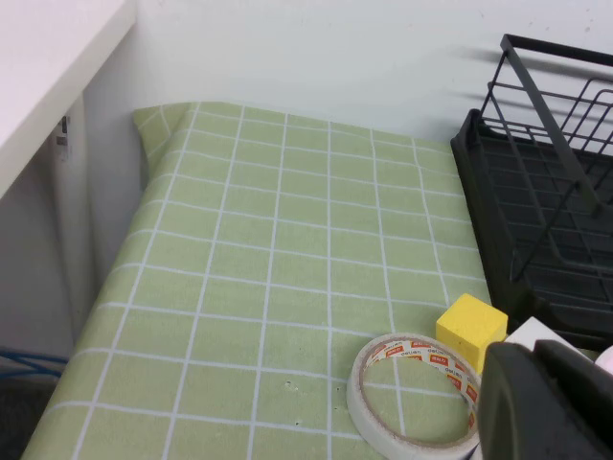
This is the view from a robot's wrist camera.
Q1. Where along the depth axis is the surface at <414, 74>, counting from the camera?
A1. It's roughly 26.2 inches from the lens.

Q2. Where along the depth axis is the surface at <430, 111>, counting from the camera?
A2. It's roughly 27.2 inches from the lens.

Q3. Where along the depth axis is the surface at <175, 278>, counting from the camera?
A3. It's roughly 18.0 inches from the lens.

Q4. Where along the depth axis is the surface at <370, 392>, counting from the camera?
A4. It's roughly 15.9 inches from the lens.

